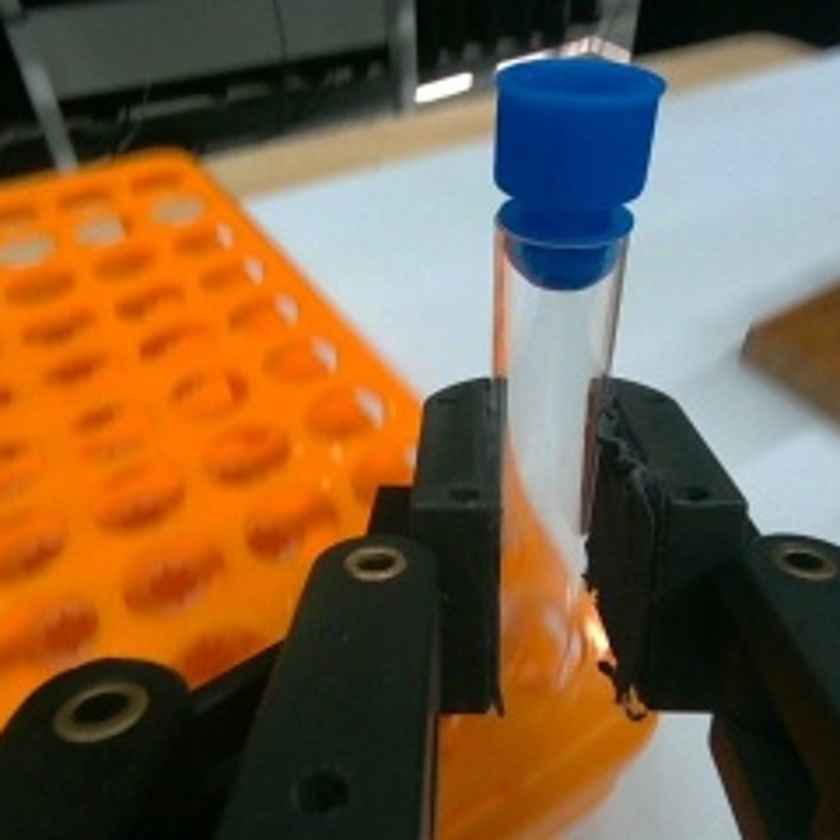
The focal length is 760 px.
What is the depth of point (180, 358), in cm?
18.1
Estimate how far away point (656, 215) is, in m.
0.34
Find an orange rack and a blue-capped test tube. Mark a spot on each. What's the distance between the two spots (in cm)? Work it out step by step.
Orange rack: at (89, 421), depth ≈ 16.5 cm
Blue-capped test tube: at (579, 103), depth ≈ 5.8 cm
Gap across the image ≈ 9.5 cm
Depth gap = 16.5 - 5.8 = 10.7 cm
Straight-line distance = √(gap across the image² + depth gap²) = √(9.5² + 10.7²) = 14.3 cm
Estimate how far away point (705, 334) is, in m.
0.27
